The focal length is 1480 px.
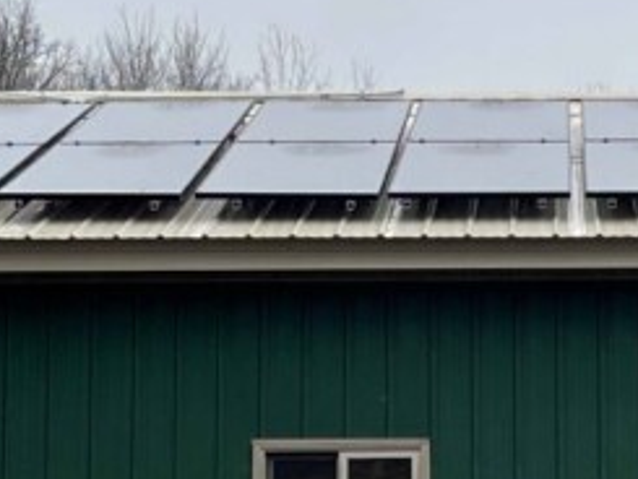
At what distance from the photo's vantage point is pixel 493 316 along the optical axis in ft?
19.4

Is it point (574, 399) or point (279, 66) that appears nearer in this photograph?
point (574, 399)

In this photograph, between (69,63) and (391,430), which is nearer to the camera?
(391,430)

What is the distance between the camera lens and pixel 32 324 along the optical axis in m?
6.23

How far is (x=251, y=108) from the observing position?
7681 millimetres

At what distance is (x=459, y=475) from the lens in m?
5.90

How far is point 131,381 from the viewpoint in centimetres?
616

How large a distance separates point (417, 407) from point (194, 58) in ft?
74.8

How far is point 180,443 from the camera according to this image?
20.0 ft

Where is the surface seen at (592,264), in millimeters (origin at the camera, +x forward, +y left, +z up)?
(5622, -1050, -96)

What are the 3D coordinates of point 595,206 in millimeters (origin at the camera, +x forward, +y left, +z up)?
(6031, -1137, 135)

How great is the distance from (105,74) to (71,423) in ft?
74.9

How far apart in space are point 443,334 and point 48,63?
22937 mm

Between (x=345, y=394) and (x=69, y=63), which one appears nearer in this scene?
(x=345, y=394)

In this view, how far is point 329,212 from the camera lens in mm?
6098

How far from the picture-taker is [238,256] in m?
5.80

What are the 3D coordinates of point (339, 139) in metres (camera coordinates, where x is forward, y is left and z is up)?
(6.91, -0.10, 0.47)

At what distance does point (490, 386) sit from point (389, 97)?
7.76 feet

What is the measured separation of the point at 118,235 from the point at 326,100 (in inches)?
86.7

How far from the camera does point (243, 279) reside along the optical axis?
604 centimetres

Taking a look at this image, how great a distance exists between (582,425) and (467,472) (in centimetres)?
50
